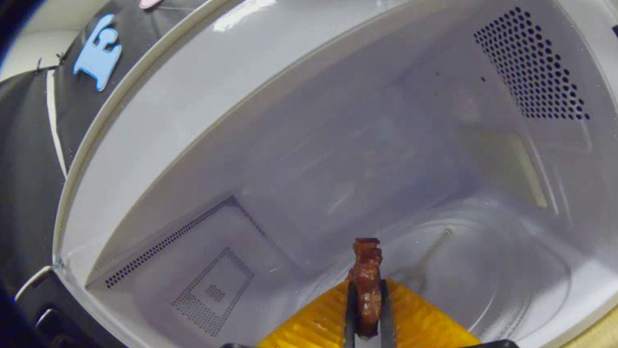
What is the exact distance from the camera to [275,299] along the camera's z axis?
0.920 feet

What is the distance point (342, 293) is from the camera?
4.59 inches

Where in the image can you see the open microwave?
[403, 124]

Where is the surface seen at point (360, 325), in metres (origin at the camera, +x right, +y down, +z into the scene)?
(0.020, 0.076, 0.095)

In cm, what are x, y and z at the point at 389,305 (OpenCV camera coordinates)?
(3.3, 6.7, 9.8)

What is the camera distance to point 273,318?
25.2cm

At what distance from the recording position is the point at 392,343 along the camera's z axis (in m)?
0.068

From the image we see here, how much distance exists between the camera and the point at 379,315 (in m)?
0.094

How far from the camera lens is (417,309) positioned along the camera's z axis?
0.299 feet

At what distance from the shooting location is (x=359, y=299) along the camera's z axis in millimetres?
107

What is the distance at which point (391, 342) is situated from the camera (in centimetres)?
6.9
